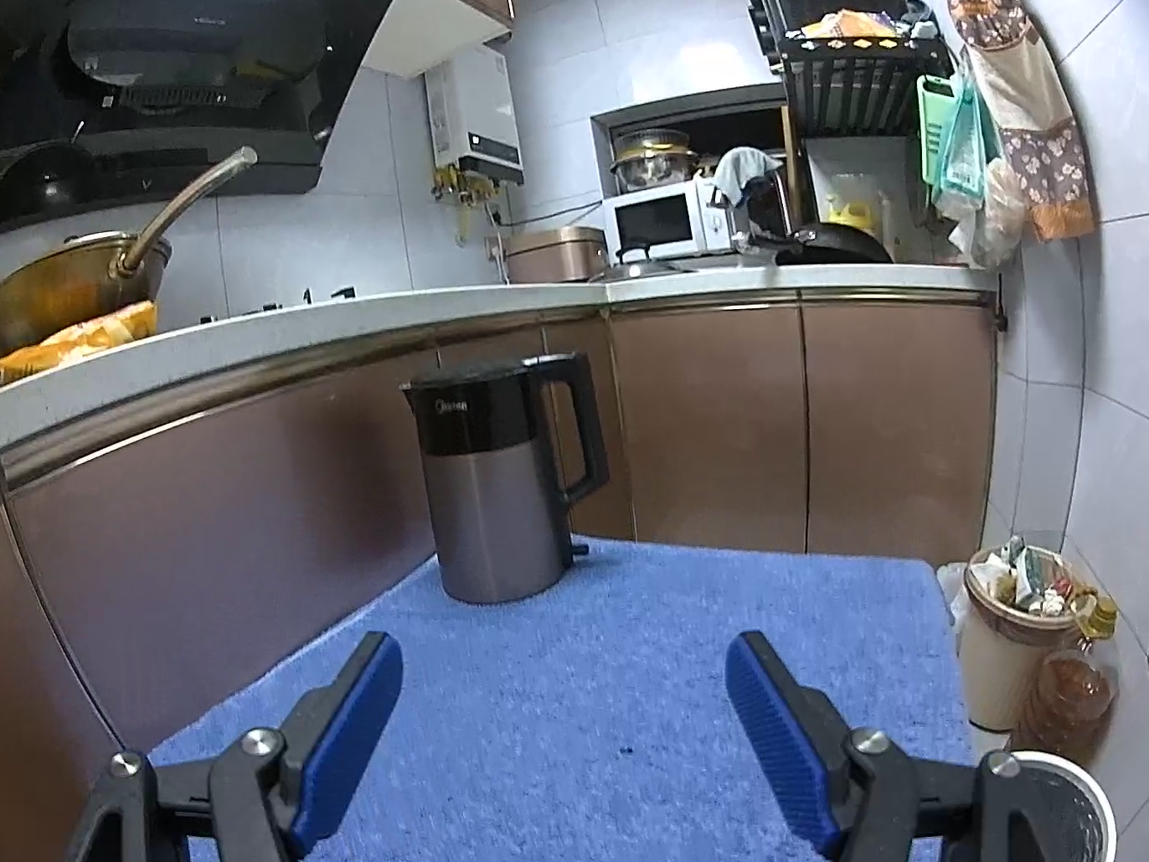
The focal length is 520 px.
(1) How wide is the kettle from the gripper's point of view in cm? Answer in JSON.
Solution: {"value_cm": 19.3}
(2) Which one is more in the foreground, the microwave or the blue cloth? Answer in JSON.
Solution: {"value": "blue cloth"}
